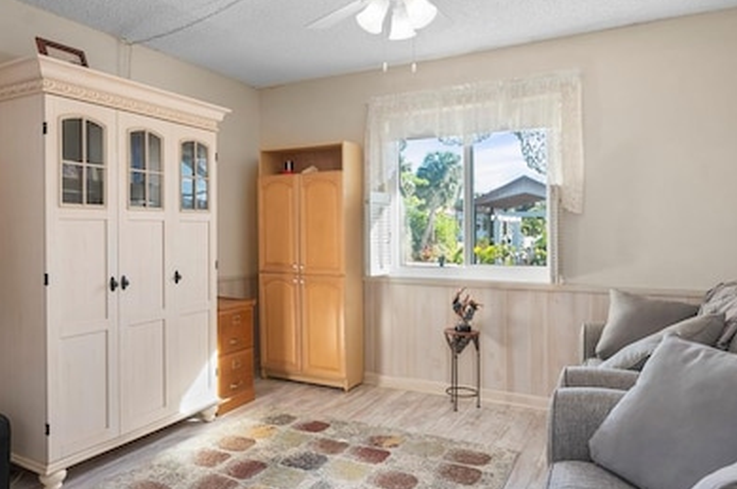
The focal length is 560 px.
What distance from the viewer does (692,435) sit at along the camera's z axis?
1.61 meters

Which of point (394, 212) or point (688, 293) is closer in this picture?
point (688, 293)

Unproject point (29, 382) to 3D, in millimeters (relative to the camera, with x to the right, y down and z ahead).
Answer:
(-1671, 679, 2570)

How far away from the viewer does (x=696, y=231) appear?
370 centimetres

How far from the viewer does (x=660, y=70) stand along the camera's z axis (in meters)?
3.73

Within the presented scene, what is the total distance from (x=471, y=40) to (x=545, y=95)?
622 millimetres

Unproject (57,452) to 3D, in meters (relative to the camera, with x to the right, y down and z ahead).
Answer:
(-1.51, 1.01, 2.55)

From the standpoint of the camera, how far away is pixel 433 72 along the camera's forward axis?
4.32 meters

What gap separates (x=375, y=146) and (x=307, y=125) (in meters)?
0.71

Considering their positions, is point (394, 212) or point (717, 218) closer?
point (717, 218)

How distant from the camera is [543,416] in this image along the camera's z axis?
3.91 m

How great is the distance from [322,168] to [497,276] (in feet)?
5.42

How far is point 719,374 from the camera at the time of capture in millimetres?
1698

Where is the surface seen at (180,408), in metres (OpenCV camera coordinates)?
(-1.16, 1.00, 3.30)

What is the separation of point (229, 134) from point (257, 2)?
1633 millimetres

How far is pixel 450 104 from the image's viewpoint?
4214 millimetres

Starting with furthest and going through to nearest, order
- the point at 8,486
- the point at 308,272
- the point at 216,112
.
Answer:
the point at 308,272, the point at 216,112, the point at 8,486

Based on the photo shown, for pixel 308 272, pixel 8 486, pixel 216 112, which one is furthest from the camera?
pixel 308 272

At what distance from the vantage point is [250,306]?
13.3ft

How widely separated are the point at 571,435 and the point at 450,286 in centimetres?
234

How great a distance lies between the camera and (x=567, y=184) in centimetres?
392

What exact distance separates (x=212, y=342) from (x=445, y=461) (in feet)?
5.25
